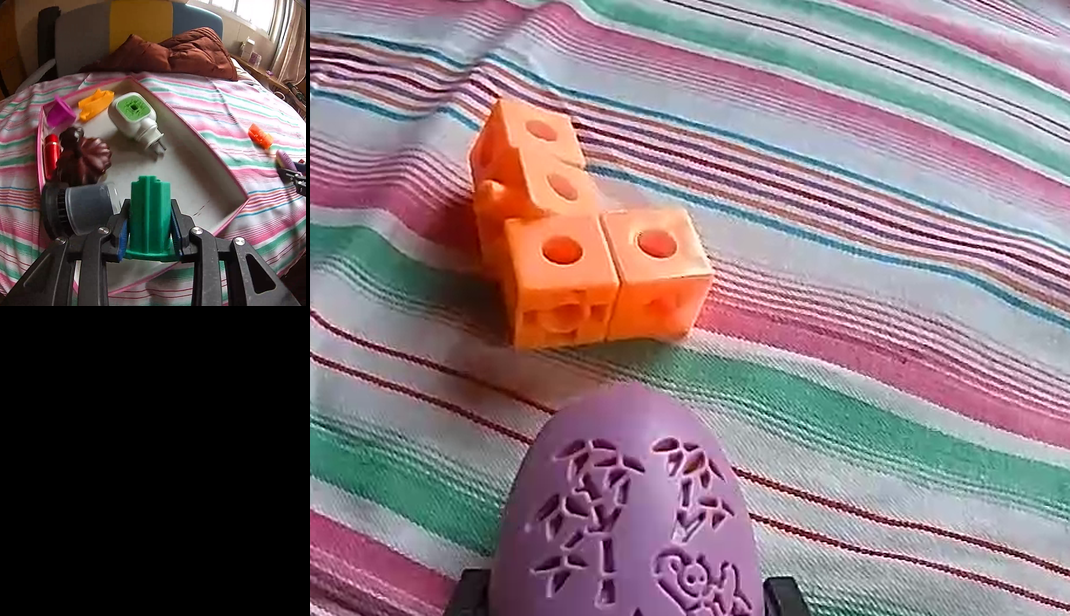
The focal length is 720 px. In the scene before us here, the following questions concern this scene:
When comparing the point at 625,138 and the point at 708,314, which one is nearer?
the point at 708,314

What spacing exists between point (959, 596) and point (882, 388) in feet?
0.158

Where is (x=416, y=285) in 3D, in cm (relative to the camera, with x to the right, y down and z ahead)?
(-6.0, -0.6, 15.1)

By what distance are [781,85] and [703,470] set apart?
0.150 metres

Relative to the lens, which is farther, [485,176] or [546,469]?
[485,176]

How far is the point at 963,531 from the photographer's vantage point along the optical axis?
0.442 ft

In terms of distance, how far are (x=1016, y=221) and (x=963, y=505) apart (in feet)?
0.329

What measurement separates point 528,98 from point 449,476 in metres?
0.118

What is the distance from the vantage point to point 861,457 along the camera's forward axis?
0.468 ft

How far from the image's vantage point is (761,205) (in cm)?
18.6

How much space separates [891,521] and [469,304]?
99 mm

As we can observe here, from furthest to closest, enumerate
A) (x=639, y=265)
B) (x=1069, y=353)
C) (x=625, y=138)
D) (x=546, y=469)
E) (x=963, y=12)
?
(x=963, y=12) > (x=625, y=138) > (x=1069, y=353) > (x=639, y=265) > (x=546, y=469)

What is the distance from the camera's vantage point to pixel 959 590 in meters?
0.126

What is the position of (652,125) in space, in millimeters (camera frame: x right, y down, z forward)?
(-10, -52, 200)

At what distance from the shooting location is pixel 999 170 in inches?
8.48

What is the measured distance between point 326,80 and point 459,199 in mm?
75

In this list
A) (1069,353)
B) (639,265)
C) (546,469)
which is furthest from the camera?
(1069,353)

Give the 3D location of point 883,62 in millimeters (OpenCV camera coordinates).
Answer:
(70, -89, 244)

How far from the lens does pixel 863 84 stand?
23.2cm

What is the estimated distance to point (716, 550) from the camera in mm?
102

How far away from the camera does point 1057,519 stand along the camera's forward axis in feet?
0.458

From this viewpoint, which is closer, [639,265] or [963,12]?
[639,265]

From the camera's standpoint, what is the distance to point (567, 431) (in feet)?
0.364
